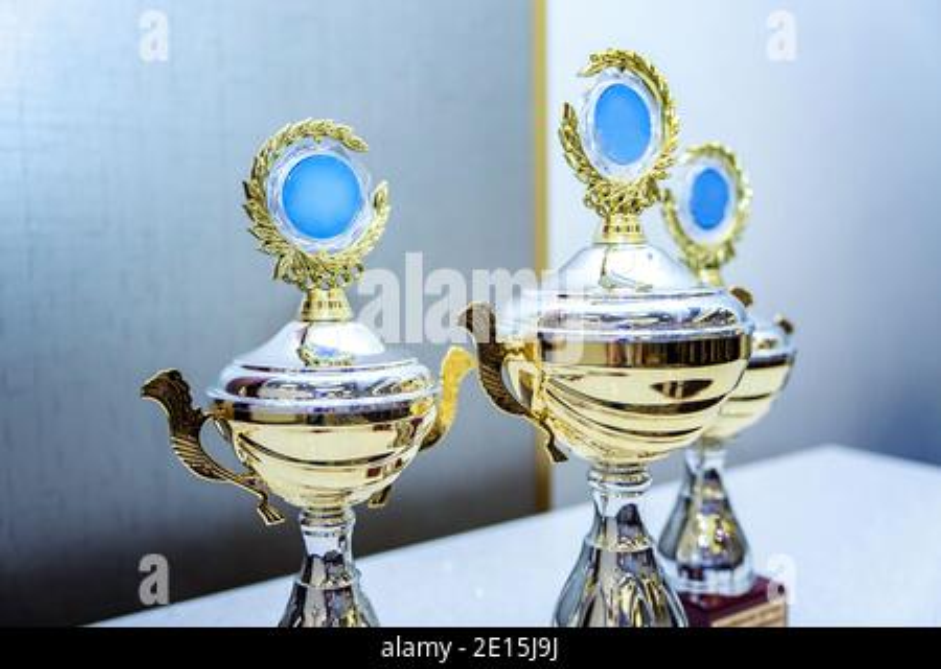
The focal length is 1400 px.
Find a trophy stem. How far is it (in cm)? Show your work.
Position in the image: (617, 563)
Edge pixels: (617, 467), (617, 626)
Size in the image = 626 − 467 = 159 px
Actual size ≈ 6.9 cm
Depth = focal length × actual size ÷ size in the image = 1400 × 6.9 ÷ 159 = 60.8 cm
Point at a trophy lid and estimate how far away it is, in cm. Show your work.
Position in the image: (320, 262)
Edge pixels: (310, 120), (325, 410)
Size in the image = √((325 − 310)² + (410 − 120)²) = 290 px
Actual size ≈ 11.8 cm
Depth = focal length × actual size ÷ size in the image = 1400 × 11.8 ÷ 290 = 57.0 cm
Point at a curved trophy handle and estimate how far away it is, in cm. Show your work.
Position in the image: (494, 373)
Edge pixels: (467, 308), (553, 460)
Size in the image = √((553 − 467)² + (460 − 308)²) = 175 px
Actual size ≈ 7.6 cm
Depth = focal length × actual size ÷ size in the image = 1400 × 7.6 ÷ 175 = 60.8 cm
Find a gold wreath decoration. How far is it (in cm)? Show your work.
Position in the image: (285, 247)
Edge pixels: (289, 124), (327, 287)
Size in the image = √((327 − 289)² + (287 − 124)²) = 167 px
Actual size ≈ 6.8 cm
Depth = focal length × actual size ÷ size in the image = 1400 × 6.8 ÷ 167 = 57.0 cm
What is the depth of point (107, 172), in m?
0.770
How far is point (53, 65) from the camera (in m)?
0.748
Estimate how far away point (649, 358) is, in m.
0.569
